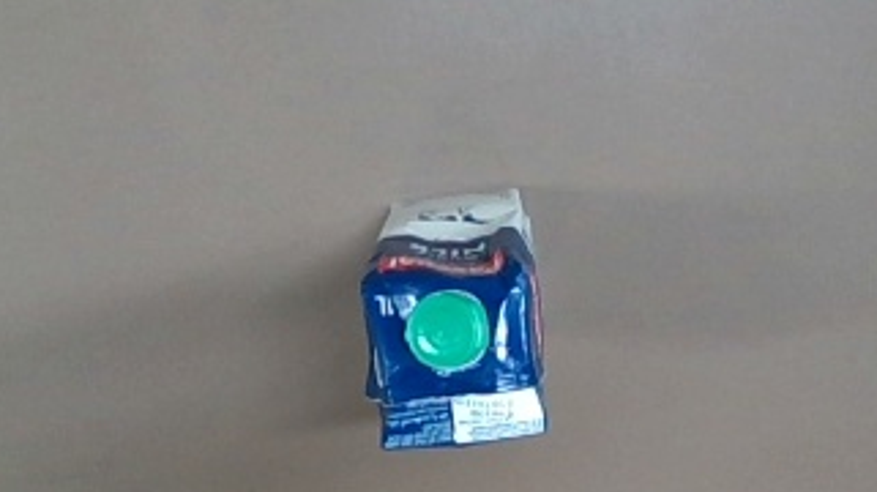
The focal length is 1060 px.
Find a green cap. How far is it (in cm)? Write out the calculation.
Pixel: (449, 323)
Opposite edges: (405, 336), (487, 327)
Span in the image = √((487 - 405)² + (336 - 327)²) = 82 px
True span ≈ 3.3 cm
Depth = focal length × true span / span in the image = 1060 × 3.3 / 82 = 42.7 cm
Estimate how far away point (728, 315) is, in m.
0.629
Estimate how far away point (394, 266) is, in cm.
44.9
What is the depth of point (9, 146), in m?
0.611
